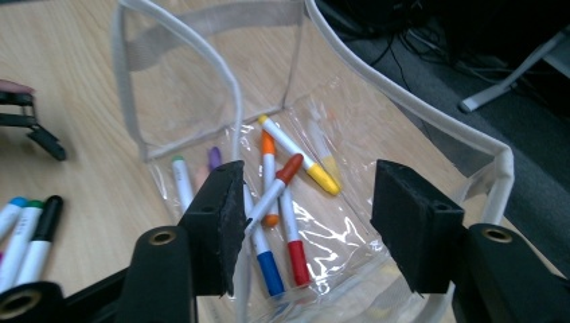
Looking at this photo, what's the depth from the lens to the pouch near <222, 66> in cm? 17
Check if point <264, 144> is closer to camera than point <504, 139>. yes
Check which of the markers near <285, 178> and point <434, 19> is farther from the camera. point <434, 19>
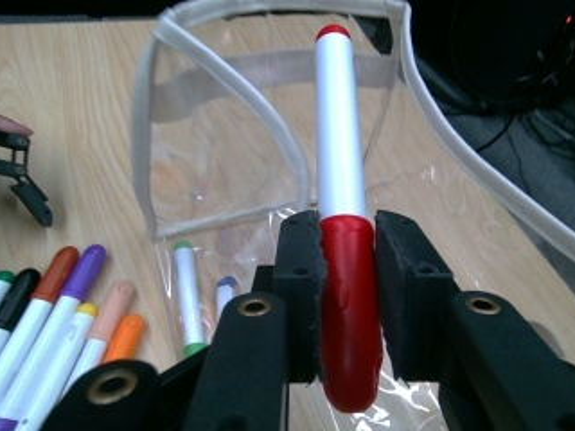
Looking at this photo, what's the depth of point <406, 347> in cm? 7
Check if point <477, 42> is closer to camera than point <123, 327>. no
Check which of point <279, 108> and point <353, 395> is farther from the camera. point <279, 108>
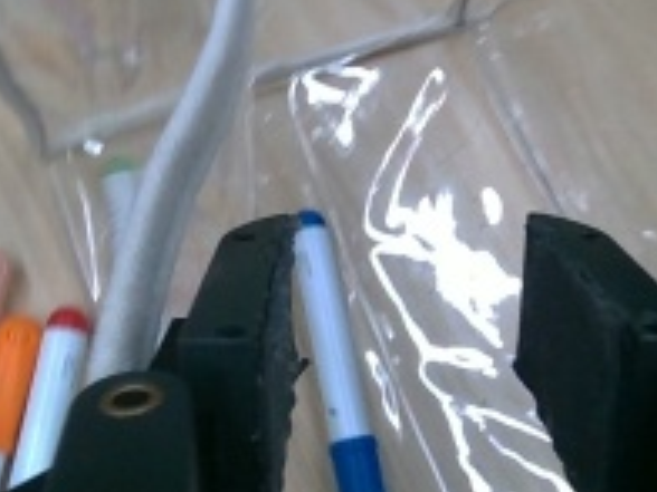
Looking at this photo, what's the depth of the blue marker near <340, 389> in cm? 26
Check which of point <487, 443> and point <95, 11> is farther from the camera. point <95, 11>
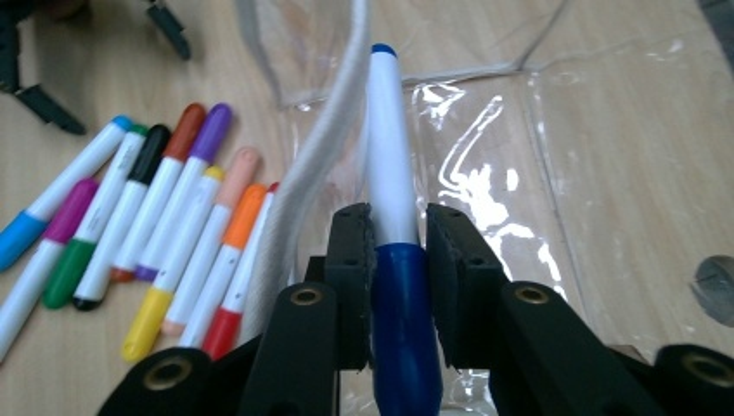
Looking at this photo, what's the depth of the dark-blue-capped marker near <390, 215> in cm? 10
